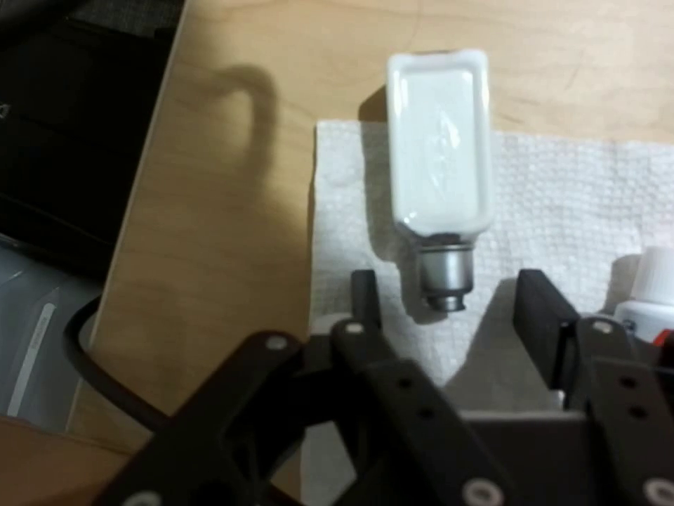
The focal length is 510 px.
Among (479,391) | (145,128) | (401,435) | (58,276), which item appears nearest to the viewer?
(401,435)

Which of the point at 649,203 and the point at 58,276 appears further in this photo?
the point at 58,276

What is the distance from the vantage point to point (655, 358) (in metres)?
0.12

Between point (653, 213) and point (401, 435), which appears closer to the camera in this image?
point (401, 435)

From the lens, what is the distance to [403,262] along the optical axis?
176 mm

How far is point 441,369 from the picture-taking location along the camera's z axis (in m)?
0.17

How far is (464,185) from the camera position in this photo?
0.507 ft

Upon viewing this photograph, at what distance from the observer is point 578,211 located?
0.17m

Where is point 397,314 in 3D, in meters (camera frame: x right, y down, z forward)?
(0.021, 0.021, 0.176)

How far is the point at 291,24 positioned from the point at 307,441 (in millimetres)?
145

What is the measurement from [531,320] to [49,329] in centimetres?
78.2

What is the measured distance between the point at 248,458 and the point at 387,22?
0.15 meters

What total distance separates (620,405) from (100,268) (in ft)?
2.59

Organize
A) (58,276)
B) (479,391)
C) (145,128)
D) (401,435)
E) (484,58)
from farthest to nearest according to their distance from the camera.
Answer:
1. (58,276)
2. (145,128)
3. (479,391)
4. (484,58)
5. (401,435)

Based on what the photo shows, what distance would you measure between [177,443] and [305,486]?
0.335 feet

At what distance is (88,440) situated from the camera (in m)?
0.19

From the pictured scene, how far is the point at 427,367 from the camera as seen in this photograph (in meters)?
0.18

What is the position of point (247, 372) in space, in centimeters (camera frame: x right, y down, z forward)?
(-1.9, 2.5, 10.8)

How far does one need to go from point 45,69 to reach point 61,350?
41.2 centimetres

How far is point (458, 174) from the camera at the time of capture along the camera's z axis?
155 millimetres

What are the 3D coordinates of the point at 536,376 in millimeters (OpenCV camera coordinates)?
(68, 42, 172)

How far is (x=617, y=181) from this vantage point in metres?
0.17

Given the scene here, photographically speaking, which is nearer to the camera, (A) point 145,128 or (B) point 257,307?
(B) point 257,307
